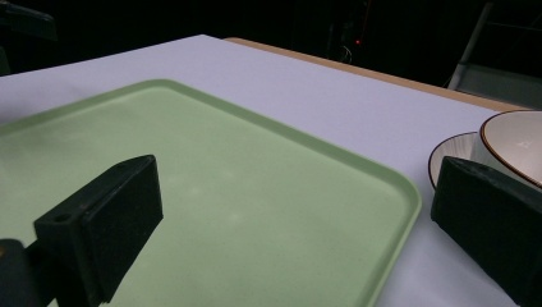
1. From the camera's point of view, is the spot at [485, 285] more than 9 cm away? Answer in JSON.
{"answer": true}
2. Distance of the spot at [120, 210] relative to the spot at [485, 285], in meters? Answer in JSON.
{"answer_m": 0.233}
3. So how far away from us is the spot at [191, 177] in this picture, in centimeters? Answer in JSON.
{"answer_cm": 28.4}
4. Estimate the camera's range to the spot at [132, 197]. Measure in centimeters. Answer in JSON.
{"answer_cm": 7.1}
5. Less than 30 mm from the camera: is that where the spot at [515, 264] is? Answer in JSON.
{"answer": false}
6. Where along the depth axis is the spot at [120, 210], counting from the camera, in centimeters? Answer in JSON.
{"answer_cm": 6.7}
